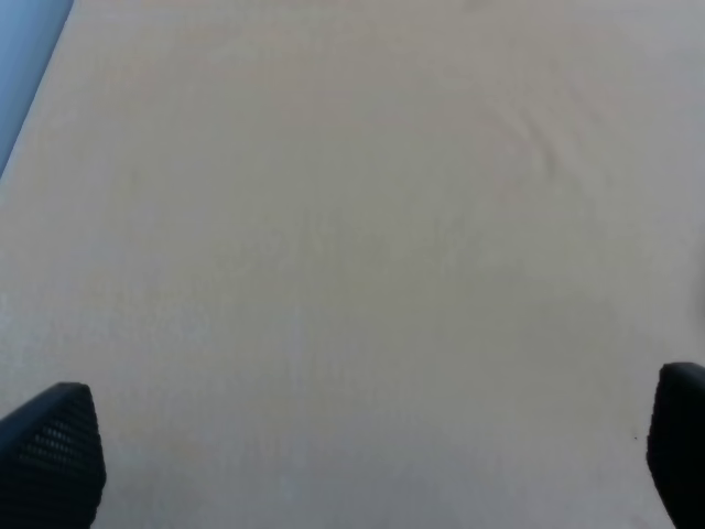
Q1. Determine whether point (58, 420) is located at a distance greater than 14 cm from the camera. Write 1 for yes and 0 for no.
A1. 0

